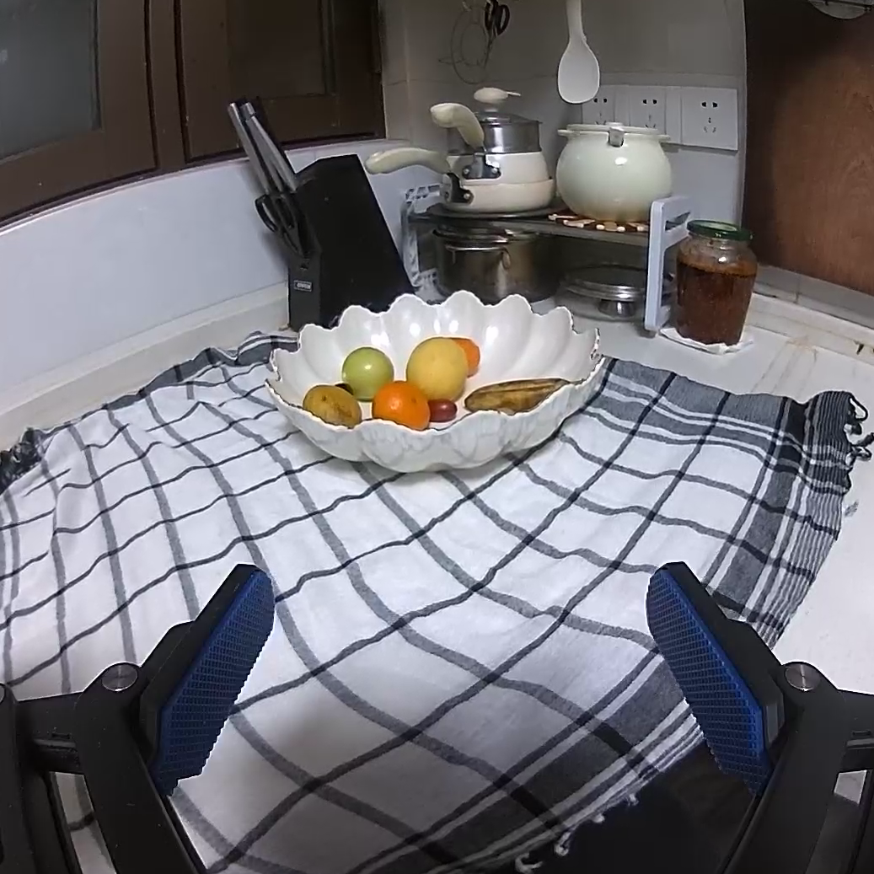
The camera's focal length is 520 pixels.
After a quarter turn clockwise, is the jar below or above the knife block at (340, 240)?
Answer:
below
Splitting the picture with one vertical line so the jar and the brownish pear land on different sides, which side gets the jar: right or left?
Answer:
right
Which way does the green apple slide in the picture if it's pulled toward the browned banana, left or right?
Answer:
right
Would the knife block at (340, 240) need a longer hook than the browned banana to pull it in to the camera?
Answer:
yes
Counting pixel columns from the left edge, does the green apple sit in a higher-numbered column than the browned banana?
Answer:
no
